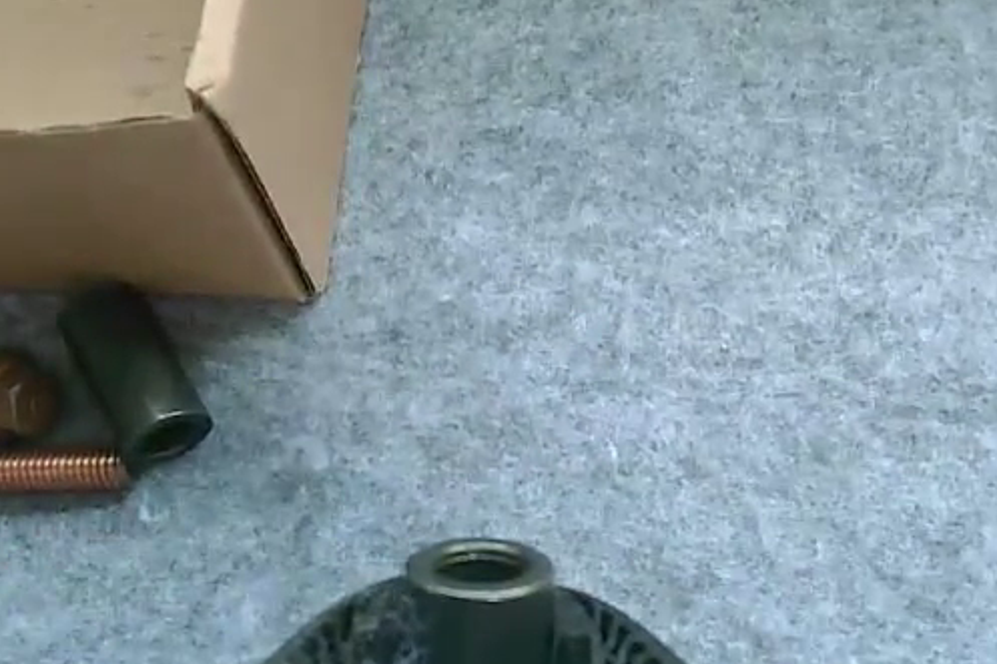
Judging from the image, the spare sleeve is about 4 centimetres long.
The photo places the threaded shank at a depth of 18 centimetres.
